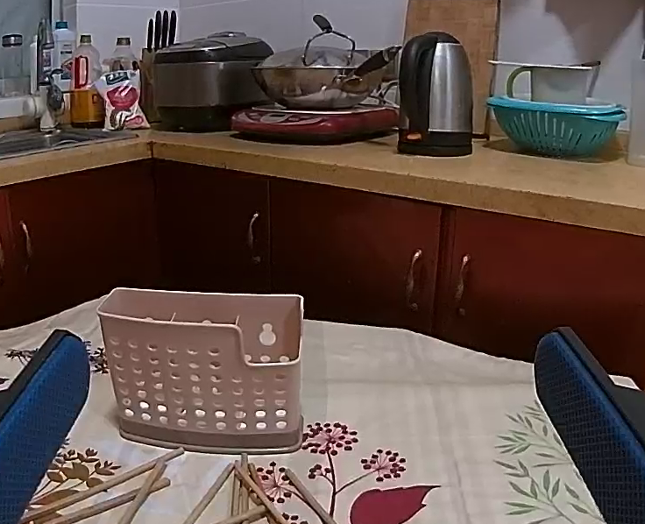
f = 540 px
What's the distance from my viewpoint to the spot at (593, 146) in m? That's 0.960m.
does the camera sit more than 0.7m from the spot at (553, 5)
Return a boolean. true
What depth does the camera see the spot at (402, 520) at in m? Roughly 0.421m from the viewpoint.
Distance, the spot at (219, 366) to the spot at (553, 5) in m? The distance is about 1.133m.
Need depth of the spot at (50, 137) from the camera. Report lengths in m. Around 1.241m.
